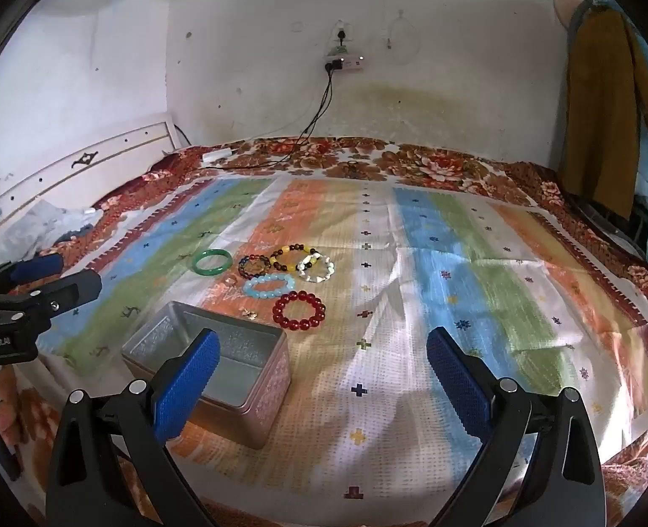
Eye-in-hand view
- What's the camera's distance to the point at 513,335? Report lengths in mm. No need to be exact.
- 284 mm.
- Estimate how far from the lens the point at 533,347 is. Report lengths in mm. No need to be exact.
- 258 mm.
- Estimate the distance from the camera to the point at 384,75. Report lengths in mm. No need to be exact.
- 896 mm.
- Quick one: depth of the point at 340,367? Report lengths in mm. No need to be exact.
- 255 mm.
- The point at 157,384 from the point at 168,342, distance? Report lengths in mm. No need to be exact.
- 217 mm.
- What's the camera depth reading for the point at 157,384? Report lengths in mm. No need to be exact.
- 66 mm.
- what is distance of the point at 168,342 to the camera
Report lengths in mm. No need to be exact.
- 242 mm.
